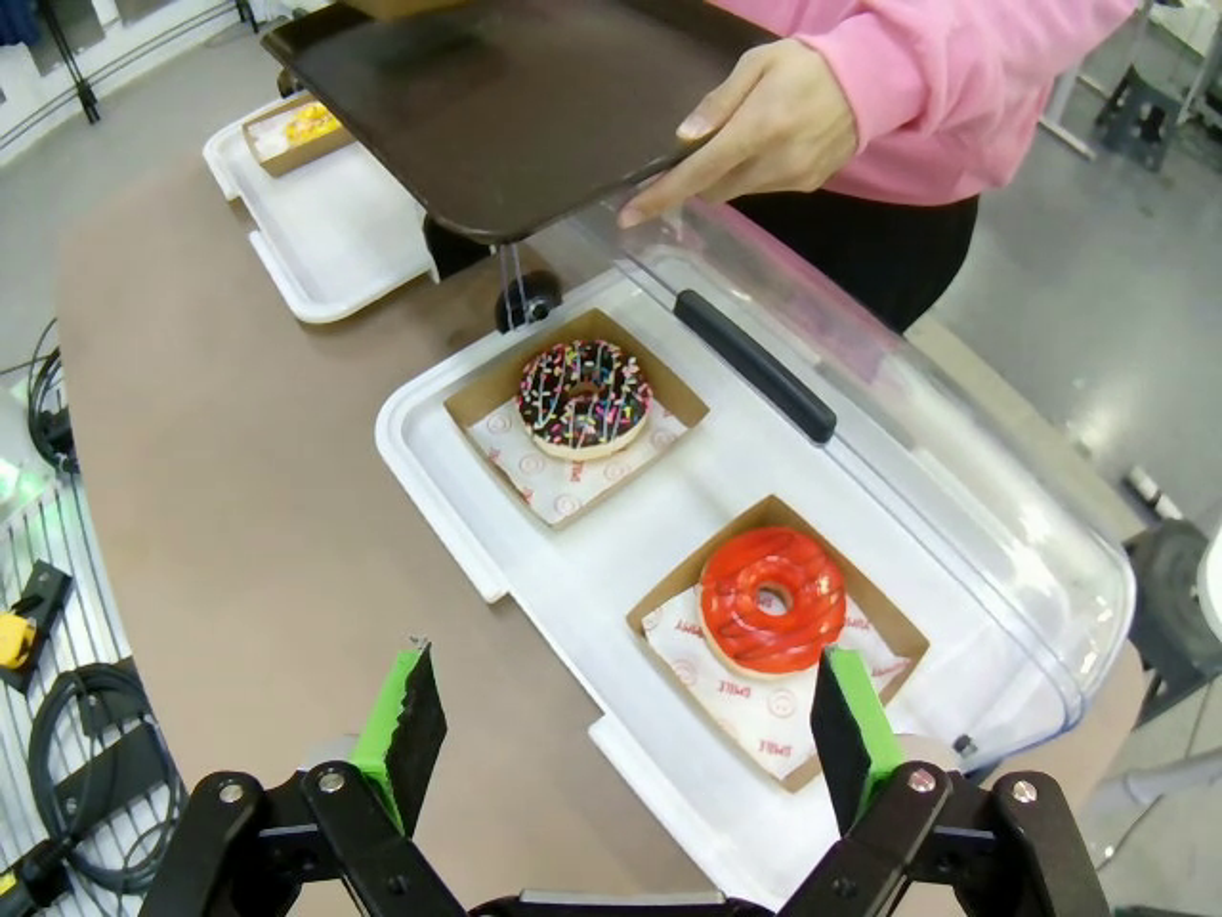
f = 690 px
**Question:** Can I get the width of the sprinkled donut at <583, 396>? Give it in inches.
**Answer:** 3.5

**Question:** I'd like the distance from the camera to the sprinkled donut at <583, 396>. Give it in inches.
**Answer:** 18.8

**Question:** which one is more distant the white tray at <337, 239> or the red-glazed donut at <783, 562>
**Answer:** white tray

